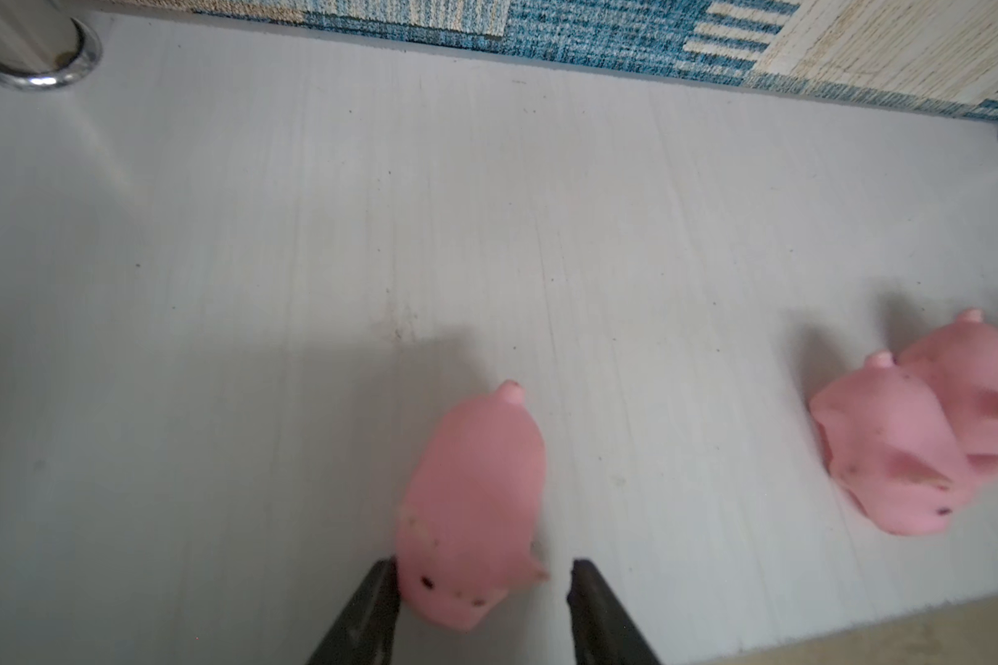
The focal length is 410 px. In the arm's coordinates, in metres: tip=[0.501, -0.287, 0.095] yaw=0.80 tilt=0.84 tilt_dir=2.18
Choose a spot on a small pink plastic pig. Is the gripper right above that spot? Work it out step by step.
Small pink plastic pig: at (898, 461)
Spot straight below the gripper: (483, 545)
Error right in the picture ≈ 0.120 m
Error up in the picture ≈ 0.016 m
Picture right, in the arm's axes = (cos(yaw), sin(yaw)) = (cos(0.80), sin(0.80)) = (0.697, 0.717)
Picture up, in the arm's axes = (-sin(yaw), cos(yaw)) = (-0.717, 0.697)
Move = error right × picture right + error up × picture up = 0.120 × (0.697, 0.717) + 0.016 × (-0.717, 0.697) = (0.072, 0.097) m
Goal = tip + move = (0.501, -0.287) + (0.072, 0.097) = (0.573, -0.190) m
Length of the move = √(0.072² + 0.097²) = 0.121 m
Lined up (within 0.02 m)? 0.121 ≥ 0.02, so no
